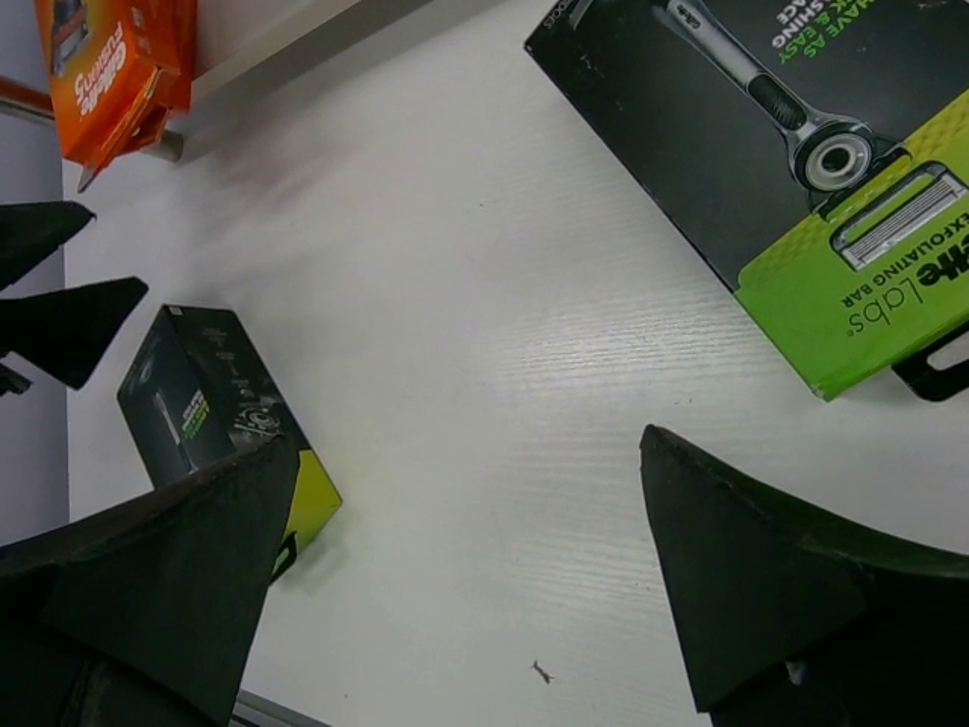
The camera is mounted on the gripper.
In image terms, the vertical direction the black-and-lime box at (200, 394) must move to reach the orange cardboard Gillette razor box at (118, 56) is up.
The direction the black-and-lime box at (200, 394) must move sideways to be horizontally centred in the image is right.
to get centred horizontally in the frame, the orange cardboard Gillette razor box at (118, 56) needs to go right.
